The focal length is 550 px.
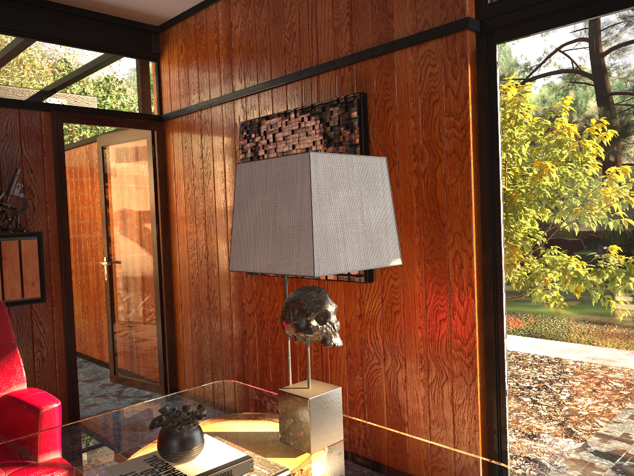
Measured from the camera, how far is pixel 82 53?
3.47 meters

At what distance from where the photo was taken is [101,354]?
190 inches

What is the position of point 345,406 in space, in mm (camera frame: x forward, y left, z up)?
(2734, -140, -837)

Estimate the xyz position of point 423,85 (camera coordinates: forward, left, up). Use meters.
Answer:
(2.30, -0.45, 0.64)

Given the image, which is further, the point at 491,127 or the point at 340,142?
the point at 340,142

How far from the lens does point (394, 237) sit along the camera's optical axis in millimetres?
1394

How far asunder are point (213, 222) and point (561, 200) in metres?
2.13

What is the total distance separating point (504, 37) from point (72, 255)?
438cm

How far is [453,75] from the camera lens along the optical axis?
7.22 feet

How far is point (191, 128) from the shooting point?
359cm

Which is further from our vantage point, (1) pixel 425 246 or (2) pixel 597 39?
(1) pixel 425 246

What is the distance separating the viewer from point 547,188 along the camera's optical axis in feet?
6.70

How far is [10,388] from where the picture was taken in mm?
2015

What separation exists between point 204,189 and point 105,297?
142cm

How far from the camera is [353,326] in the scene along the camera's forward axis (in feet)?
8.74

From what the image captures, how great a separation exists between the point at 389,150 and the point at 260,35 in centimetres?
114

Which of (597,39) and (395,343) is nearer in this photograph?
(597,39)

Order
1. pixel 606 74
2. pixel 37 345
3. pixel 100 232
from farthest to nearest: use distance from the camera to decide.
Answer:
1. pixel 100 232
2. pixel 37 345
3. pixel 606 74

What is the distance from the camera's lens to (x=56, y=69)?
132 inches

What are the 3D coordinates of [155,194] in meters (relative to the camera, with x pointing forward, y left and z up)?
(3.87, 1.14, 0.30)

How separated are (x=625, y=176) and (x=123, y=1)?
9.65 feet

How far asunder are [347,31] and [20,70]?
78.2 inches

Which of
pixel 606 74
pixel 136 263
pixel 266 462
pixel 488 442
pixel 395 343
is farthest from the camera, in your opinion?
pixel 136 263
